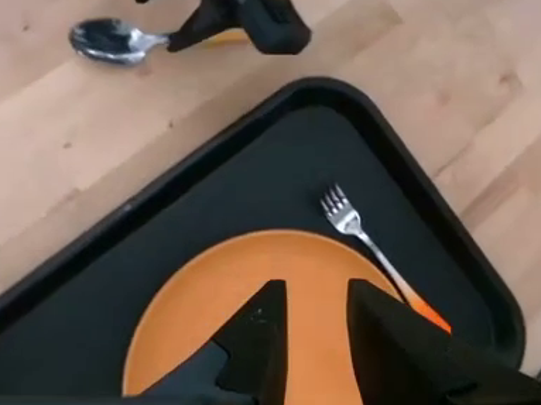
| the fork left-right relation to gripper | right |
| gripper-frame offset to the tray seen at [41, 343] | left: 7.5 inches / down: 6.0 inches / forward: 7.9 inches |
| Euclidean distance to the plate seen at [295, 256] from fingertips | 11.2 inches |
| fingertip plane to the fork | 12.0 inches |
